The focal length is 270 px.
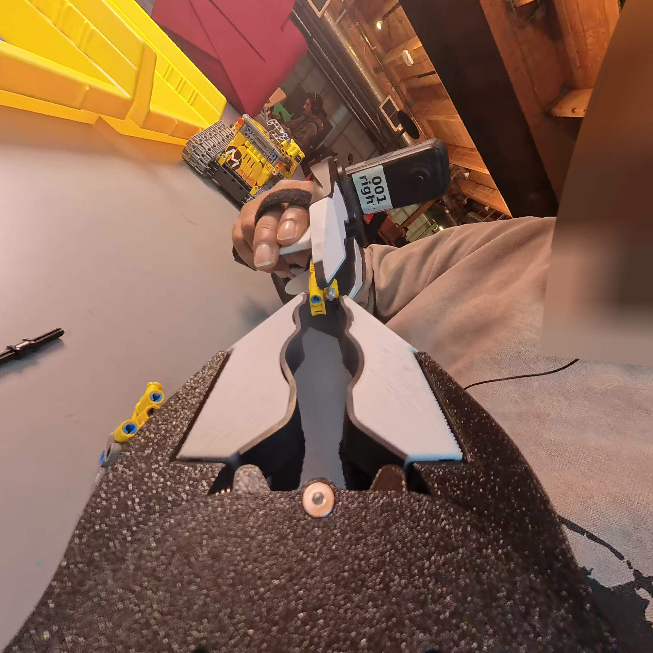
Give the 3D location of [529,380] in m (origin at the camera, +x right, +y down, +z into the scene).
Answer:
(0.167, 0.044, 0.226)

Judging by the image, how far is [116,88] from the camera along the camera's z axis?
28.0 cm

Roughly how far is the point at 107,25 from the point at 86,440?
0.396 meters

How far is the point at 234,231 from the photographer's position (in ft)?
0.767

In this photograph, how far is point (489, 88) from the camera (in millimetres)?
3197

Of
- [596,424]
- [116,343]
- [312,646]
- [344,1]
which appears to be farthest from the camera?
[344,1]

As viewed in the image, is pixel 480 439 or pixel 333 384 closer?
pixel 480 439

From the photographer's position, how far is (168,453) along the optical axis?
6.4 centimetres

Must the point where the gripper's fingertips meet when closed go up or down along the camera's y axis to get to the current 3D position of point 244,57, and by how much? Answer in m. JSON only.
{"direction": "up", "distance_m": 0.728}

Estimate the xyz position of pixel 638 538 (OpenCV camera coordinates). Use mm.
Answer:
(171, 117, 150)

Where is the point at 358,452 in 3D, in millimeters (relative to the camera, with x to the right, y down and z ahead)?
(9, 34, 74)

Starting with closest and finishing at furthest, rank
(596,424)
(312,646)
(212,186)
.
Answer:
1. (312,646)
2. (596,424)
3. (212,186)

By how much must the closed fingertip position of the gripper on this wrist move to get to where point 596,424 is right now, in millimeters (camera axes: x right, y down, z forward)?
(184, 81, 34)

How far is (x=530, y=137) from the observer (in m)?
3.499

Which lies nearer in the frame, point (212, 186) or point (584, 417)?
point (584, 417)

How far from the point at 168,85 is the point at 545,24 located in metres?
4.489

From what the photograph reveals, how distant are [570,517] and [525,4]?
14.458ft

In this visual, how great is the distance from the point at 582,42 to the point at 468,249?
435.7 centimetres

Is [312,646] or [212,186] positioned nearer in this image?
[312,646]

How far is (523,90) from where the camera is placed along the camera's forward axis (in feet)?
10.525

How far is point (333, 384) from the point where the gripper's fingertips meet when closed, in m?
0.194

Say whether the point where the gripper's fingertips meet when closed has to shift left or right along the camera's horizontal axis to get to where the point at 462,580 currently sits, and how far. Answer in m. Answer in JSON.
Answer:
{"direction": "right", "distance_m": 0.021}

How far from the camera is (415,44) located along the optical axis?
439.9cm

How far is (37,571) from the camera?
0.094 metres

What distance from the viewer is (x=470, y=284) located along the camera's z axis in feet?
1.088

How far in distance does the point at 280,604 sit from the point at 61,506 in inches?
4.84

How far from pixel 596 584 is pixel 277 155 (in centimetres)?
54.5
